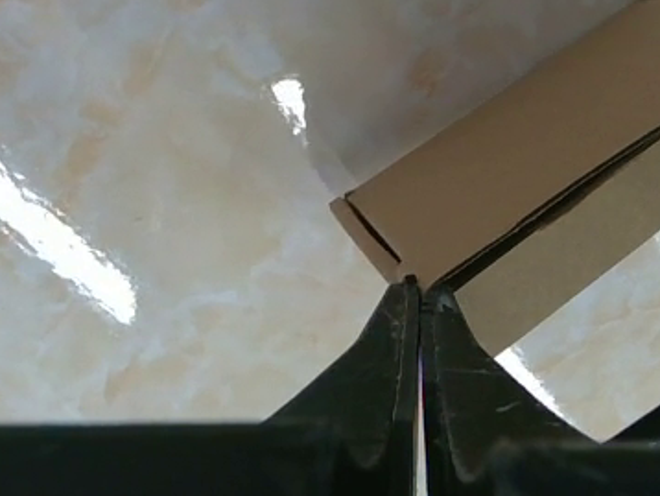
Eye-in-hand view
Would you say the point at column 607, row 358 or the point at column 242, row 262 is farther from the camera? Reply in plain English.
That would be the point at column 607, row 358.
Is the separation between the point at column 369, row 279 and the camera under 580 millimeters? True or false?
True.
The point at column 299, row 76 or the point at column 472, row 366: which one is farther away from the camera? Reply in plain English.
Looks like the point at column 299, row 76.
distance camera the point at column 146, row 196
Use millimeters. Reply in plain English.
The camera is 242 millimeters from the point at column 146, row 196.
How far back from the lens is the point at column 170, row 74, in millimeters? Reply in plain English.
Approximately 224 millimeters.
The point at column 170, row 74 from the point at column 607, row 358, distance, in millimeters? Reply in plain English.
My estimate is 219 millimeters.
